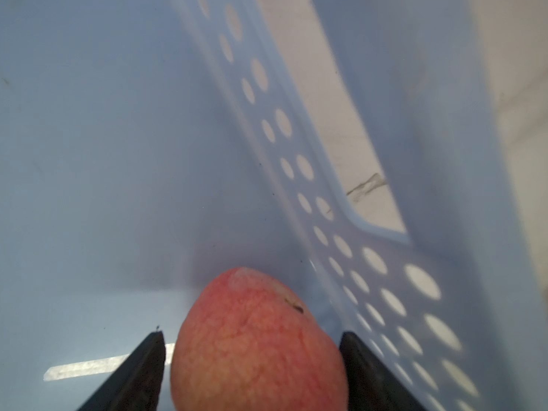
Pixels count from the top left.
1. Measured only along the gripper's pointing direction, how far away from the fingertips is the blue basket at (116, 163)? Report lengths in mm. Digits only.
33
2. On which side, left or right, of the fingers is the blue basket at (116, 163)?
left
